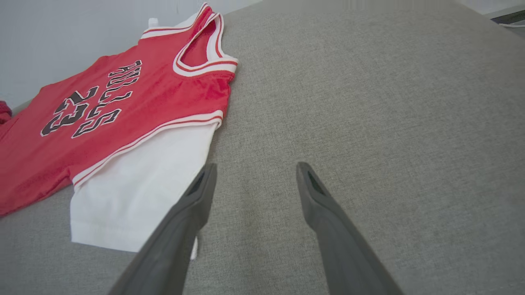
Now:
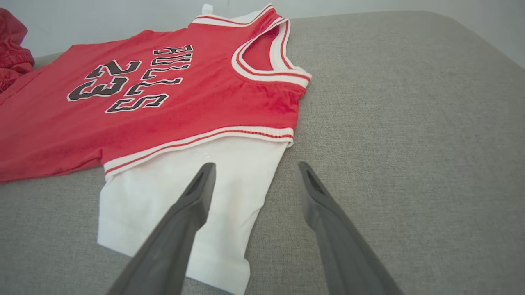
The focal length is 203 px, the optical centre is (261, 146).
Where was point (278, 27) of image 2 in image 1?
[213, 23]
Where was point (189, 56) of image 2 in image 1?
[138, 70]
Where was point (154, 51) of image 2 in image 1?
[109, 73]
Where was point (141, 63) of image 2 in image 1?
[98, 87]
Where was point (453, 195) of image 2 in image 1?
[368, 132]
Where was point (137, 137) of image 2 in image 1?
[96, 151]
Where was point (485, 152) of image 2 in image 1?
[400, 87]
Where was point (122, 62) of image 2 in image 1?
[83, 91]
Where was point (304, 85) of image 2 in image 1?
[231, 69]
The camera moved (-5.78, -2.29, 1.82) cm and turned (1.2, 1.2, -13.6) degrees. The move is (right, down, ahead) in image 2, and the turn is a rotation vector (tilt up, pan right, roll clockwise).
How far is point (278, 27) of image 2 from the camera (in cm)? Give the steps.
In image 1: (213, 23)
Lens distortion: small
Corrected for the turn = (213, 23) rotated by (-1.2, -1.2, 13.6) degrees = (239, 20)
Disparity in x = 239 - 278 = -39 px
Pixels from centre = 239 - 261 = -22 px
Depth = (focal length * move right - pixels from centre * move ahead) / disparity = (203 * (-5.78) - (-22) * 1.82) / (-39) = (-1173.34 - (-40.04)) / (-39) = -1133.3 / (-39) = 29.1 cm
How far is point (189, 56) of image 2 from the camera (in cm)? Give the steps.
In image 1: (138, 70)
Lens distortion: small
Corrected for the turn = (138, 70) rotated by (-1.2, -1.2, 13.6) degrees = (154, 47)
Disparity in x = 154 - 189 = -35 px
Pixels from centre = 154 - 261 = -107 px
Depth = (focal length * move right - pixels from centre * move ahead) / disparity = (203 * (-5.78) - (-107) * 1.82) / (-35) = (-1173.34 - (-194.74)) / (-35) = -978.6 / (-35) = 28.0 cm
